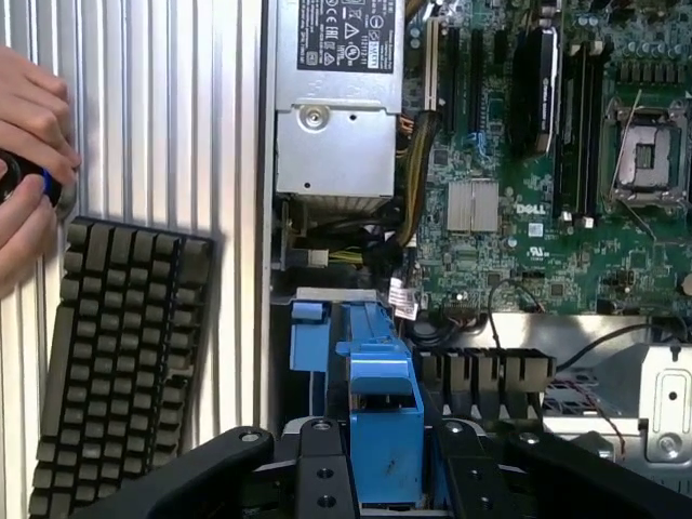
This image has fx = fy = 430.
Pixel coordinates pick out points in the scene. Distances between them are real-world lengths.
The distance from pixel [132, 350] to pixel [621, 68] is 49.6 centimetres.
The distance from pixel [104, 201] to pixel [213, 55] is 16.8 centimetres.
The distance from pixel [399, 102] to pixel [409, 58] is 16.6 centimetres.
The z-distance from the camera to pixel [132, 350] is 36.8 centimetres.
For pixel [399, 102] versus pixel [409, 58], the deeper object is pixel [409, 58].
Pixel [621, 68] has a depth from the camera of 37.2 centimetres.
